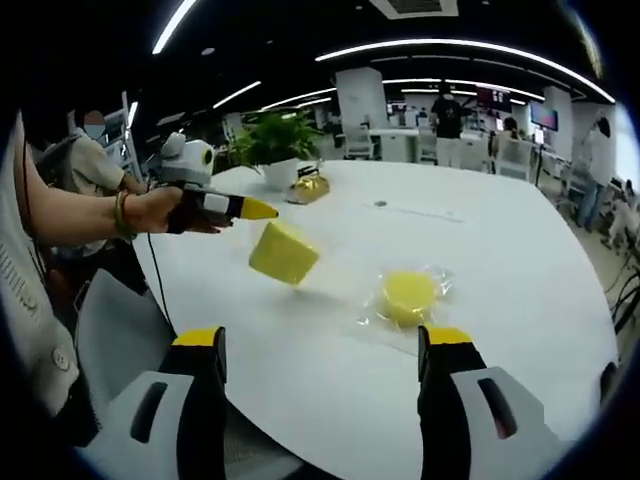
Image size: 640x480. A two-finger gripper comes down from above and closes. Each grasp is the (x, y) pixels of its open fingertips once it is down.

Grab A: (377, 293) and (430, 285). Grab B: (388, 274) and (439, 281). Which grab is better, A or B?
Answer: A

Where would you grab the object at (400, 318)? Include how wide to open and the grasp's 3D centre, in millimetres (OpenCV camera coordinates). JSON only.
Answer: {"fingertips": [[379, 297], [436, 306]], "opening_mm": 90, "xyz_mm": [128, 97, 284]}

